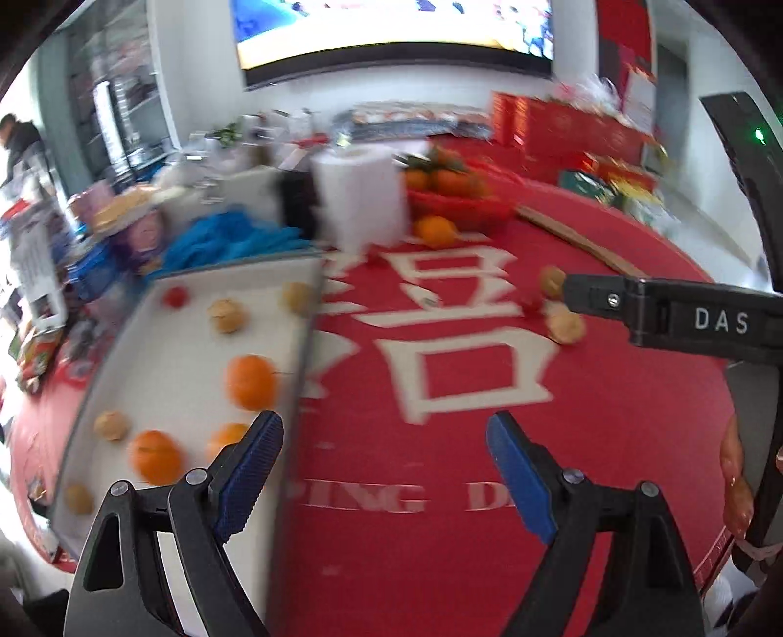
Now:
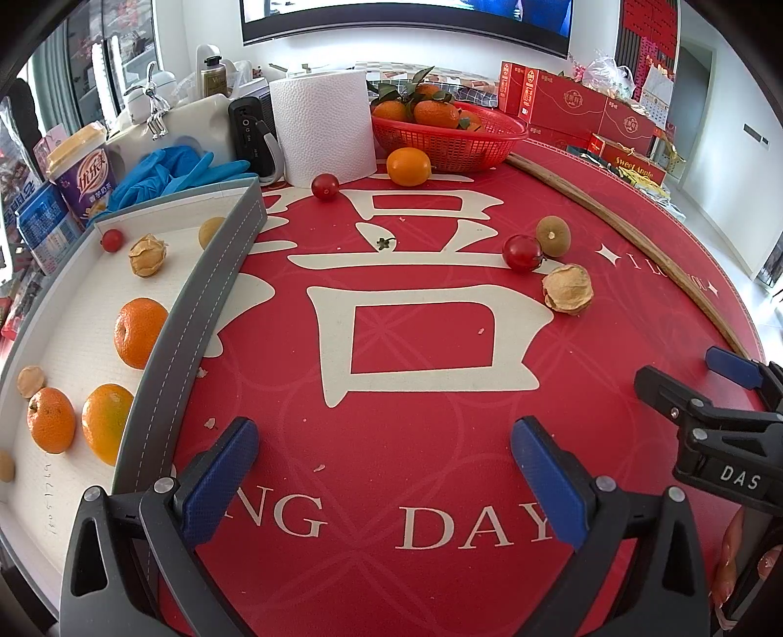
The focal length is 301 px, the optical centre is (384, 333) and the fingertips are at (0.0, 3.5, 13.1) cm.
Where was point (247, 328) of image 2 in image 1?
[339, 375]
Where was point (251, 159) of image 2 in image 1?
[304, 228]
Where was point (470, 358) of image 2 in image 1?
[502, 383]
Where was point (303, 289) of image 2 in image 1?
[375, 342]
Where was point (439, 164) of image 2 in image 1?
[460, 226]
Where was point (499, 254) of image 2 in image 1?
[514, 303]
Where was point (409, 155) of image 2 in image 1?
[437, 224]
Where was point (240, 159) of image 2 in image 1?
[291, 225]
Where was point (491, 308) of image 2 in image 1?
[512, 346]
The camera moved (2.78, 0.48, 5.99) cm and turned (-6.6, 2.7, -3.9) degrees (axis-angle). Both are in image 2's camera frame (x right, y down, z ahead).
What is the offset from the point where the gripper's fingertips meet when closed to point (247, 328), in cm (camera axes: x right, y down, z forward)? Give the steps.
Same point in image 1: (339, 375)
Lens distortion: too large to triangulate
Depth: about 14.4 cm
Right of the camera: about -7.0 cm
Down from the camera: about -0.3 cm
From the fingertips = (right, down, depth) - fingertips = (-7.0, -0.3, 14.4) - (0.0, 3.5, 13.1) = (-7.0, -3.8, 1.3) cm
Would closing now pinch that exact spot? no
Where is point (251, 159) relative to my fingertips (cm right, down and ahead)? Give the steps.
Same point in image 1: (304, 228)
Lens distortion: too large to triangulate
Depth: about 23.0 cm
Right of the camera: about -12.6 cm
Down from the camera: about -16.5 cm
From the fingertips = (right, down, depth) - fingertips = (-12.6, -16.5, 23.0) - (0.0, 3.5, 13.1) = (-12.6, -20.0, 9.9) cm
Would closing now pinch that exact spot? no
